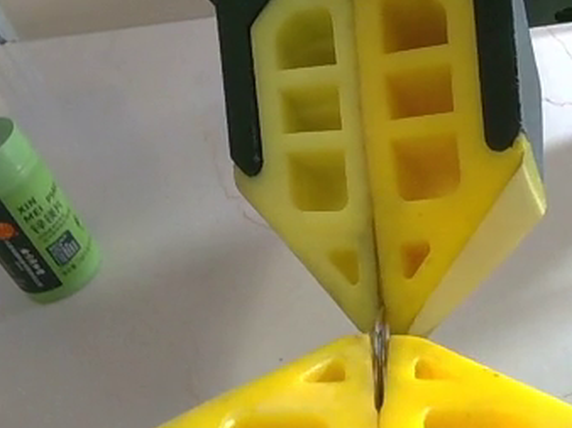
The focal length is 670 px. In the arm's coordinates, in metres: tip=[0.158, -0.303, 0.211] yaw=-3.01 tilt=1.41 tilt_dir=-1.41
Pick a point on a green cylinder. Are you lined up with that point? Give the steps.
Green cylinder: pixel (12, 210)
Going straight down, the gripper lands: below the image
Error right in the image ~ -0.230 m
Error up in the image ~ 0.212 m
Image right, in the arm's axes = (cos(yaw), sin(yaw)) = (cos(-3.01), sin(-3.01)) = (-0.991, -0.131)
Image up, in the arm's axes = (-sin(yaw), cos(yaw)) = (0.131, -0.991)
Move = error right * image right + error up * image up = -0.230 * (-0.991, -0.131) + 0.212 * (0.131, -0.991) = (0.256, -0.180) m
Target = tip + move = (0.158, -0.303) + (0.256, -0.180) = (0.414, -0.483) m
Distance to move = sqrt(0.256**2 + (-0.180)**2) = 0.313 m
Lined up (within 0.02 m)? 0.313 >= 0.02, so no
